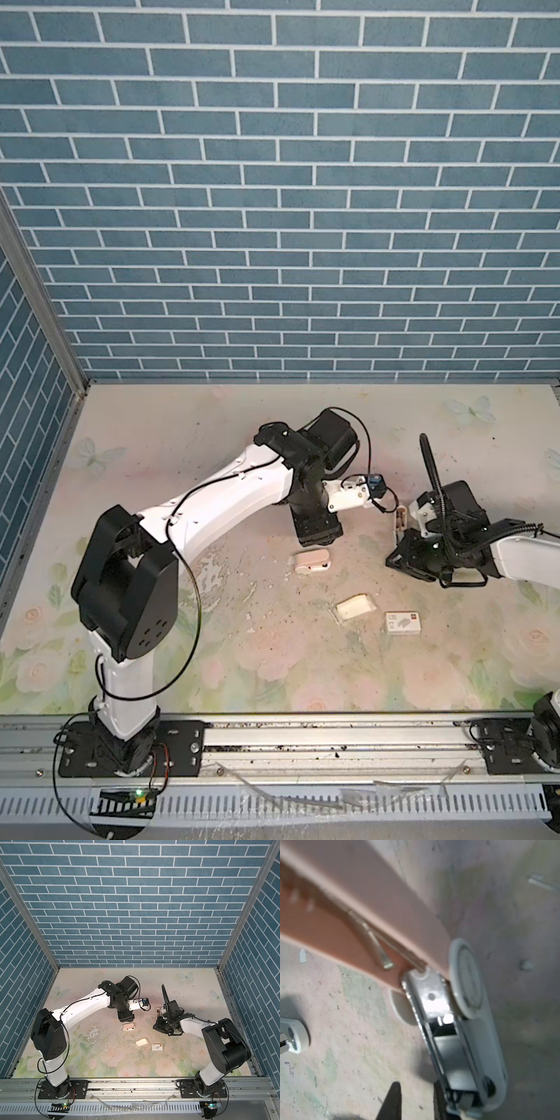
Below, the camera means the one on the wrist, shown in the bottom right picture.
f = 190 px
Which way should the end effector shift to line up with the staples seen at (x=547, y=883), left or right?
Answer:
right
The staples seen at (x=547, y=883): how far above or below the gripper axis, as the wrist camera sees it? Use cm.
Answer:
8.8 cm up
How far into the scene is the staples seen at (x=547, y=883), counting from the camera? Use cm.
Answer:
5.7 cm
